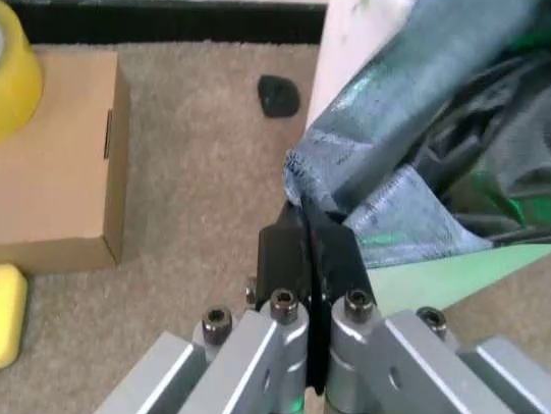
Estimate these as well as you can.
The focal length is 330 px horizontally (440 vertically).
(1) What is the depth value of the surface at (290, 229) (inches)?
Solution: 4.6 in.
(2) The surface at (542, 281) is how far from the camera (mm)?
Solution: 422 mm.
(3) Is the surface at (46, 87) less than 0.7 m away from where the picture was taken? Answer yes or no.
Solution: Yes.
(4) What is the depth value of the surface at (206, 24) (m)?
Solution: 0.473 m.
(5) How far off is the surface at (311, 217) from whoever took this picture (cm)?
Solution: 12.0 cm.
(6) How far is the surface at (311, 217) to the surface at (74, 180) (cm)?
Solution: 28.5 cm.
